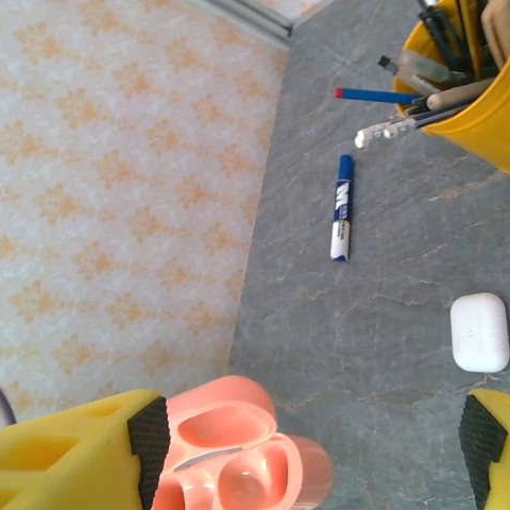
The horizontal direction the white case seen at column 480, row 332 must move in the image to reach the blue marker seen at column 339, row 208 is left.
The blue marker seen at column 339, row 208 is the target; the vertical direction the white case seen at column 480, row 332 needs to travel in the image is up.
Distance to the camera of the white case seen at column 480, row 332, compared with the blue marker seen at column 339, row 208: closer.
